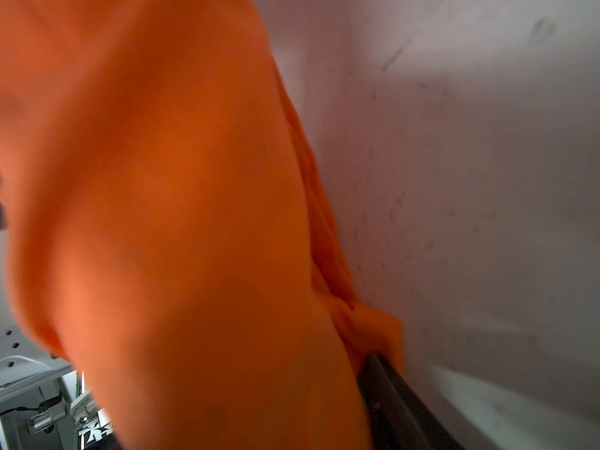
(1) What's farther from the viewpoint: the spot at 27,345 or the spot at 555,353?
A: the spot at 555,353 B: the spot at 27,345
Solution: B
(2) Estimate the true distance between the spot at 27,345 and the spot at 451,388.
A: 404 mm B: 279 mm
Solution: A
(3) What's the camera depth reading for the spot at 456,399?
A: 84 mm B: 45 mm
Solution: A
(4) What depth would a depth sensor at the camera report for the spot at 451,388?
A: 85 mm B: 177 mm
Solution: A
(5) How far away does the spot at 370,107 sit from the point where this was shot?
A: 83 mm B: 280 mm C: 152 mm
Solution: A
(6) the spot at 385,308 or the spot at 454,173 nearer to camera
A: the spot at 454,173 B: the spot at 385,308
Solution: A
